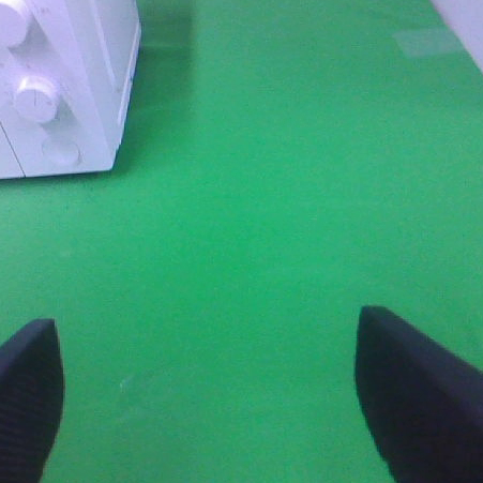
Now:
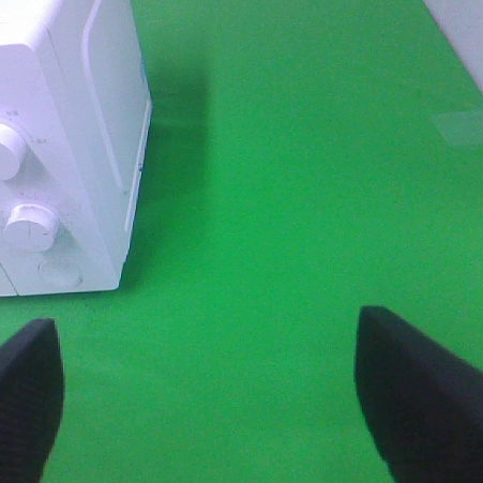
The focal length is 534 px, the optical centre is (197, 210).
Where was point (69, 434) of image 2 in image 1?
[72, 273]
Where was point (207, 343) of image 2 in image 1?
[190, 208]
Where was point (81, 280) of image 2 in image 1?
[80, 159]
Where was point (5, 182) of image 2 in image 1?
[15, 52]
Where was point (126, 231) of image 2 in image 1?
[119, 124]
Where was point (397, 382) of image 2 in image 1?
on the gripper
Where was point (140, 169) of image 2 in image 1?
[131, 79]
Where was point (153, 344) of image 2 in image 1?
[143, 210]
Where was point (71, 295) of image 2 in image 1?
[71, 178]
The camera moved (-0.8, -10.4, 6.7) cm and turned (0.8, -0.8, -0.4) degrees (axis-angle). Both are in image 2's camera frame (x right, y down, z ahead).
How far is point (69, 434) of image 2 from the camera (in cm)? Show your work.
In image 1: (72, 273)
Lens distortion: small
Without the rotation = (72, 273) rotated by (-0.8, 0.8, 0.4) degrees = (79, 280)
Shift in y = 280 − 434 = -154 px
Pixels from centre = 280 − 210 = 70 px
Depth = (focal length × move down − pixels from centre × move ahead) / shift = (534 × (-10.4) − 70 × 6.7) / (-154) = (-5553.6 − 469) / (-154) = -6022.6 / (-154) = 39.1 cm
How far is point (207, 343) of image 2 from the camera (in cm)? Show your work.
In image 1: (190, 208)
Lens distortion: small
Without the rotation = (190, 208) rotated by (-0.8, 0.8, 0.4) degrees = (197, 215)
Shift in y = 215 − 343 = -128 px
Pixels from centre = 215 − 210 = 5 px
Depth = (focal length × move down − pixels from centre × move ahead) / shift = (534 × (-10.4) − 5 × 6.7) / (-128) = (-5553.6 − 33.5) / (-128) = -5587.1 / (-128) = 43.6 cm
